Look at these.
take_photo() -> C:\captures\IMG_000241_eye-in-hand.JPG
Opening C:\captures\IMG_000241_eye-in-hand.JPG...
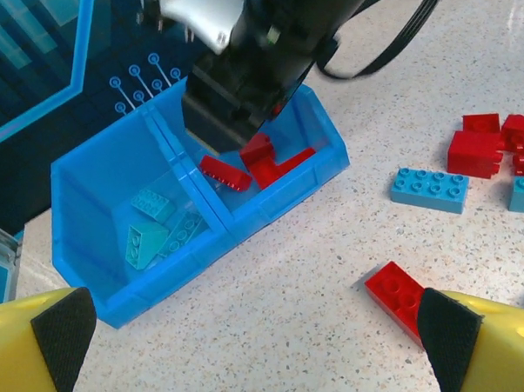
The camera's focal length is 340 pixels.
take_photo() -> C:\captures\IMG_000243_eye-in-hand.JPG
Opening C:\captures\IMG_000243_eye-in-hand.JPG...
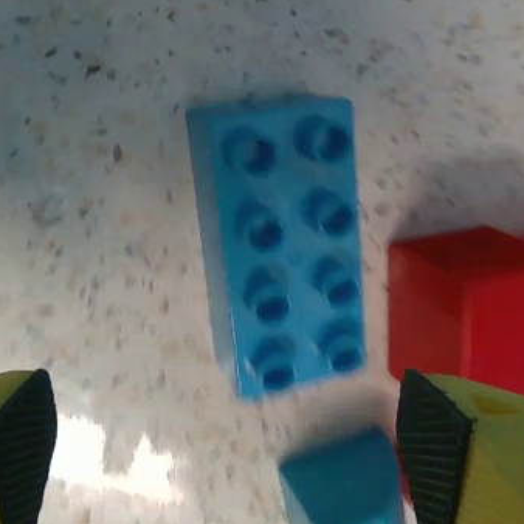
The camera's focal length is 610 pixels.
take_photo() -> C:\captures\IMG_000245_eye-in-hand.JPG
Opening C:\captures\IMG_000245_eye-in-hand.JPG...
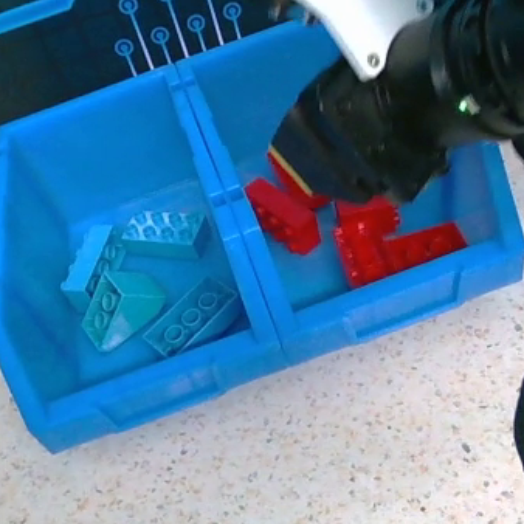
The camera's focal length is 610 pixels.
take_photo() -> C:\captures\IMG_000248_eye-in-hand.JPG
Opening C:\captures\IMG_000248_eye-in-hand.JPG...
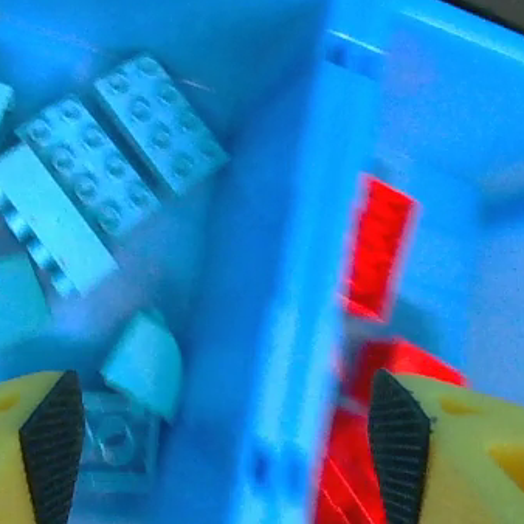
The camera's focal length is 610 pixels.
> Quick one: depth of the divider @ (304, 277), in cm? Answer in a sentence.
Its depth is about 18.7 cm.
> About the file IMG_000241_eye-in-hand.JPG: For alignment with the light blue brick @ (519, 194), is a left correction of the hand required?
No.
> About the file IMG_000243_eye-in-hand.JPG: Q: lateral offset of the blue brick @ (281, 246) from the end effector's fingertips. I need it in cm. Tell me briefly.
Roughly 1.1 cm to the right for the blue brick @ (281, 246).
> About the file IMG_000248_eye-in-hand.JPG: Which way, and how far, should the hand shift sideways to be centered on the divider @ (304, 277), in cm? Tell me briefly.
Just about 2.4 cm to the right.
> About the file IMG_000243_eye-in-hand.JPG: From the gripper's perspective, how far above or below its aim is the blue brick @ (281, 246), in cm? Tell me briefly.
Estimate: 0.3 cm up.
